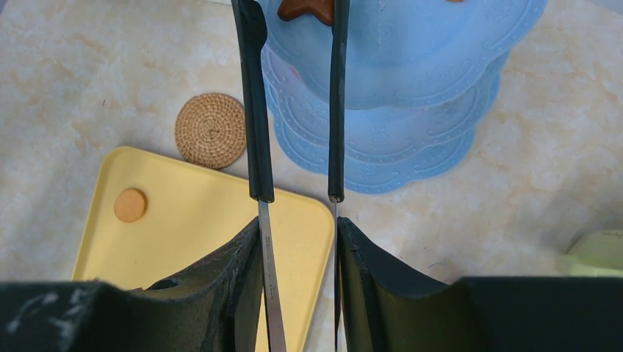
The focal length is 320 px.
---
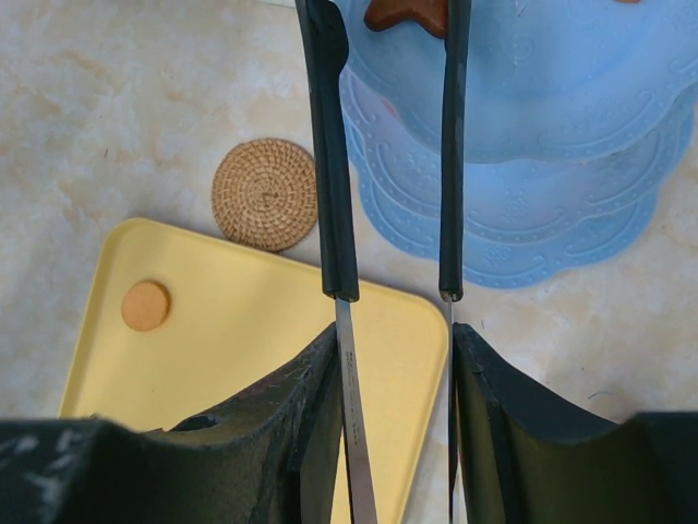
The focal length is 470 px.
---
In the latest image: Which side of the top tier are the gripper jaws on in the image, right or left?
left
